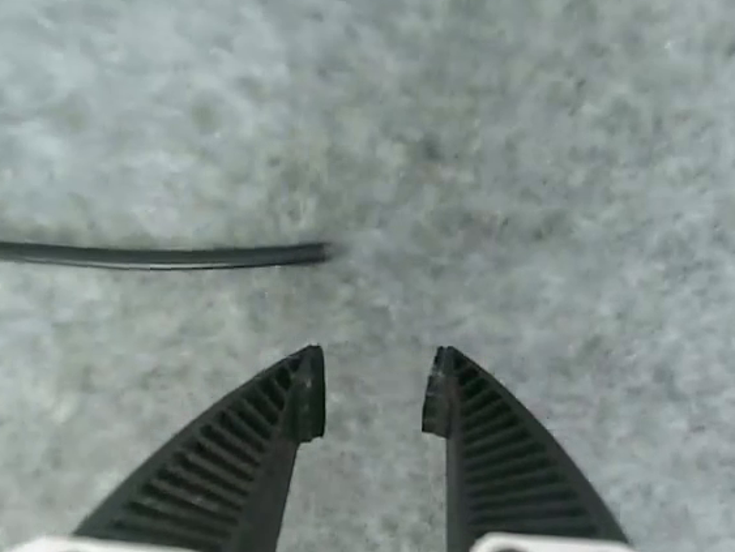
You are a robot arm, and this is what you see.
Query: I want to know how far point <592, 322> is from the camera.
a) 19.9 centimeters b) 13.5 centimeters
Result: b) 13.5 centimeters
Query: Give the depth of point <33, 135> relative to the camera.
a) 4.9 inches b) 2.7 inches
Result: a) 4.9 inches
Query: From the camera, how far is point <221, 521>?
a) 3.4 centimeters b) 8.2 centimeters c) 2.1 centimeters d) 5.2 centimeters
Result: b) 8.2 centimeters
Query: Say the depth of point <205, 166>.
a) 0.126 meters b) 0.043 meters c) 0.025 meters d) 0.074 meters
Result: a) 0.126 meters
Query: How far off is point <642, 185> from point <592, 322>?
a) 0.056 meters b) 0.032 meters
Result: b) 0.032 meters
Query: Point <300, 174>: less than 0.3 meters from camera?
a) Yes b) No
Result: a) Yes
